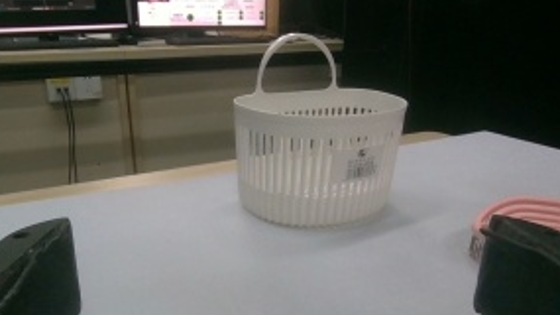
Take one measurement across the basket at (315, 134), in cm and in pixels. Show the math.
Physical size ≈ 14.3 cm
Edges: (235, 117), (395, 149)
Size in pixels = √((395 − 235)² + (149 − 117)²) = 163 px
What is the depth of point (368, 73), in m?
1.370
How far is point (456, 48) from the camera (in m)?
1.076
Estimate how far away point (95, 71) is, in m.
1.379
